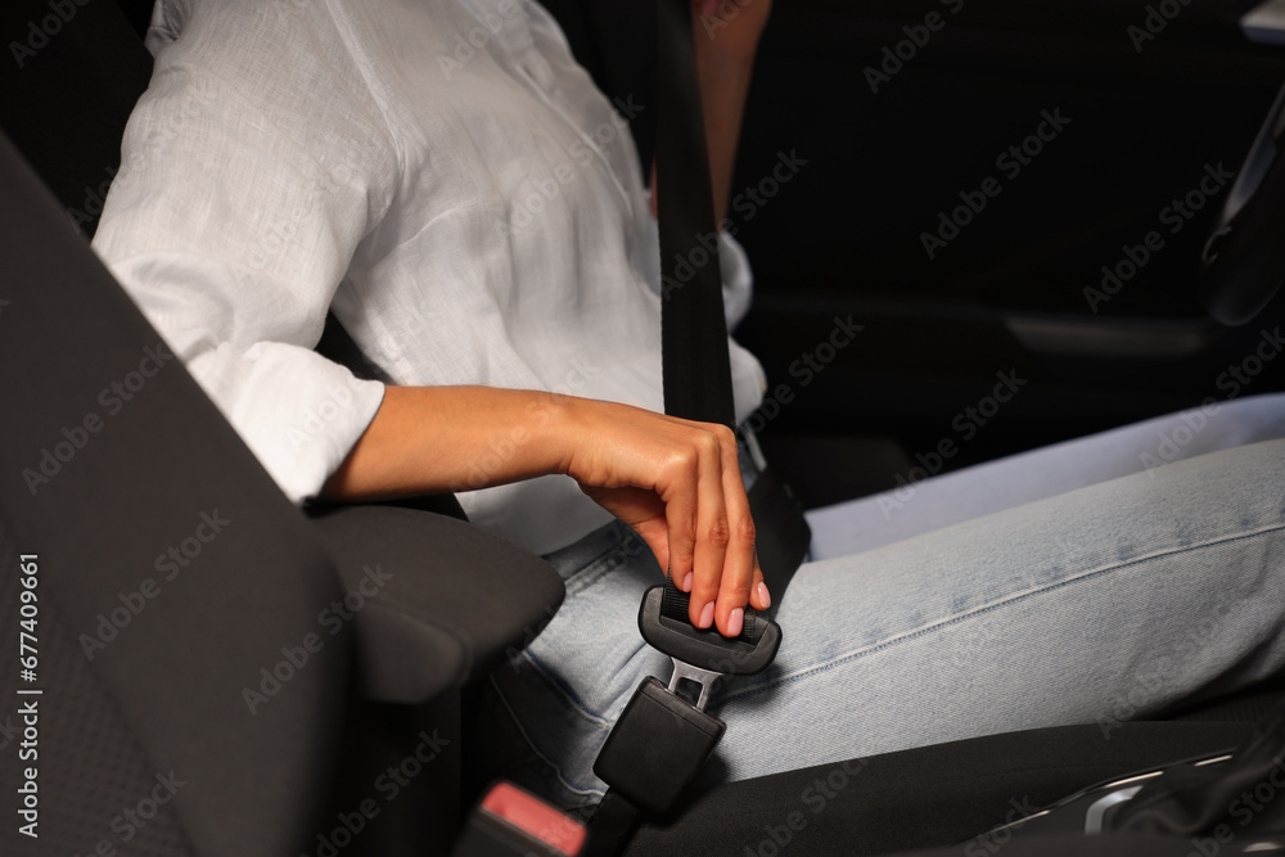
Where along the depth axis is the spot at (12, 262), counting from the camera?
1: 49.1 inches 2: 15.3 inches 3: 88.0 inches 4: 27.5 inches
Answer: 2
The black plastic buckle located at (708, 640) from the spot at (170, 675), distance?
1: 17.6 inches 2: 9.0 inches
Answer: 2
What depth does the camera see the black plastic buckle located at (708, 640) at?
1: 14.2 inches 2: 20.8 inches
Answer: 2
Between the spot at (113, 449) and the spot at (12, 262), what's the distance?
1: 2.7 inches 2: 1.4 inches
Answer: 1
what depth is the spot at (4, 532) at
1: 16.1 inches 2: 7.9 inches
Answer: 1
